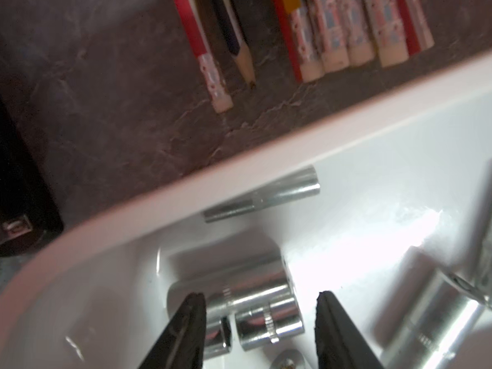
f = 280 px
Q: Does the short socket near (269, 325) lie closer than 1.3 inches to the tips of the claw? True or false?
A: True.
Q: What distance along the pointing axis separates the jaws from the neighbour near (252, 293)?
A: 1.0 centimetres.
